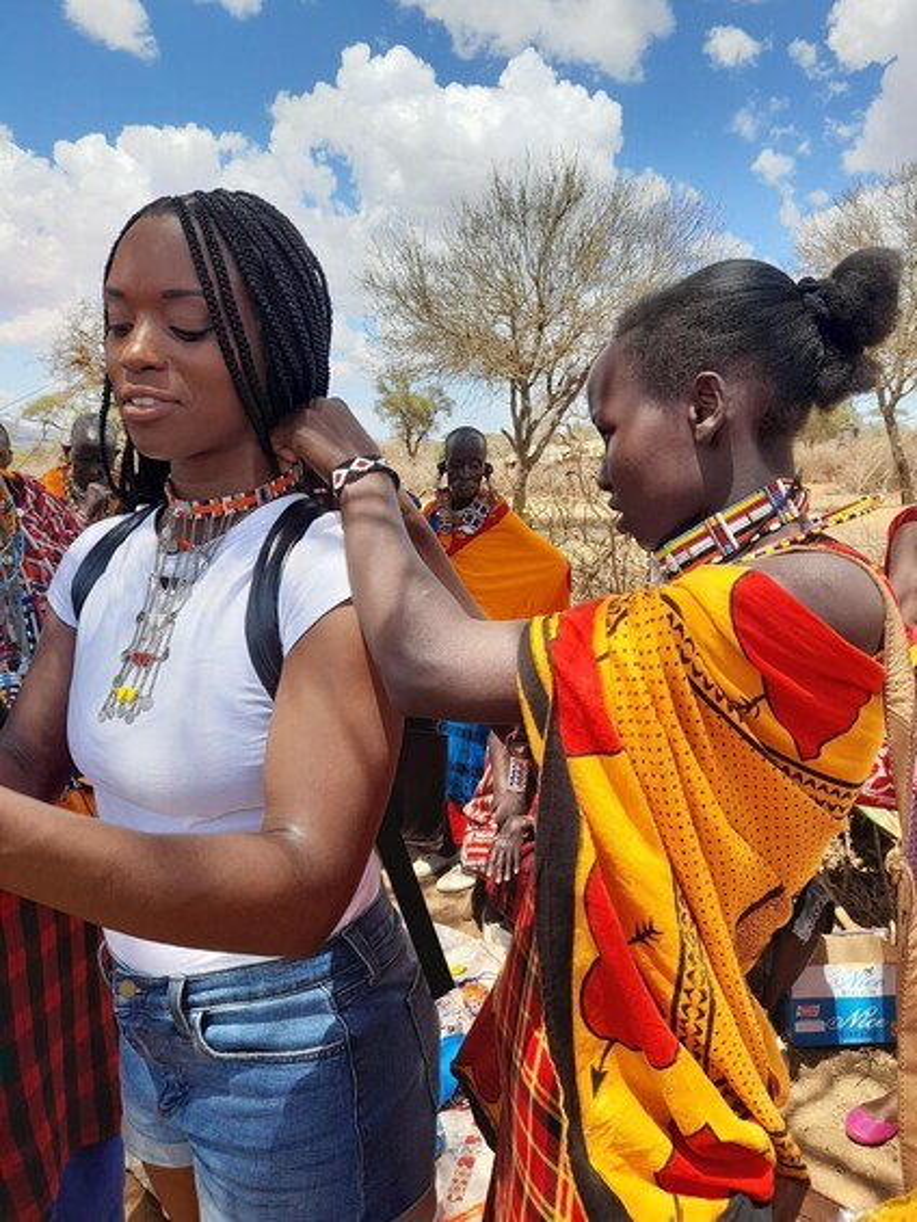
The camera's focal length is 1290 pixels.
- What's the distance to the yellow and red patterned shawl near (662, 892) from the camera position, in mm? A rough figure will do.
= 1118
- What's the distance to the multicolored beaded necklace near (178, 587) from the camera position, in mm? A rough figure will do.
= 1263
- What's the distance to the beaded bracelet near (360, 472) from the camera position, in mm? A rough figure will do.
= 1228
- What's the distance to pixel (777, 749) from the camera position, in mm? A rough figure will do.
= 1143
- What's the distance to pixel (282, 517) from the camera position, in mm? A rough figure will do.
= 1244
